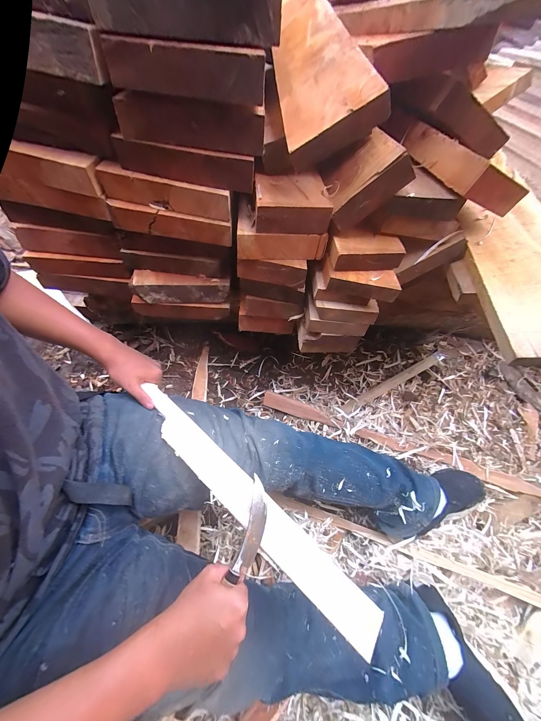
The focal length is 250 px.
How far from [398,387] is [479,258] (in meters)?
0.450

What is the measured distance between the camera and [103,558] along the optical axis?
345mm

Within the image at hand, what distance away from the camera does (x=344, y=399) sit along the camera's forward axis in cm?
74.0

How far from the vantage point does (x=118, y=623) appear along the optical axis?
317 millimetres

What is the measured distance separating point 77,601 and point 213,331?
0.606 metres

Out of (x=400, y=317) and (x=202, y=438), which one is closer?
(x=202, y=438)

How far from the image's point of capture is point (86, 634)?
29.9 cm

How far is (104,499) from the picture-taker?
321 millimetres

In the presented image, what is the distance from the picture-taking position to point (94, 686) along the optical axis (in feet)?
0.721

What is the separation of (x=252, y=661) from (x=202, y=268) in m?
0.639

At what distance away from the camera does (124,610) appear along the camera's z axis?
1.072 ft

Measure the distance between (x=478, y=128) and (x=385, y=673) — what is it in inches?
38.54

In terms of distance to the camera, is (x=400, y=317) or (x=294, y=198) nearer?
(x=294, y=198)

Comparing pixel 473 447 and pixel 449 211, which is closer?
pixel 449 211

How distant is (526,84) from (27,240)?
3.590 ft

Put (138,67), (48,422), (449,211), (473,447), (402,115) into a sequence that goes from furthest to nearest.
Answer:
(473,447), (402,115), (449,211), (138,67), (48,422)

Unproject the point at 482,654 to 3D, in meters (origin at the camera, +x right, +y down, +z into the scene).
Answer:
(0.418, 0.580, 0.485)

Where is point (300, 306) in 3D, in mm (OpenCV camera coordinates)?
(62, -114, 517)

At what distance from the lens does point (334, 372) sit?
2.567 ft

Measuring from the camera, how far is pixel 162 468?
0.392m

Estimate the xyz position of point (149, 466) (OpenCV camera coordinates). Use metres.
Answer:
(-0.187, 0.163, 0.382)

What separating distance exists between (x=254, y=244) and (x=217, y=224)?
73mm

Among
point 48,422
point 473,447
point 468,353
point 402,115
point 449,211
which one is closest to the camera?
point 48,422
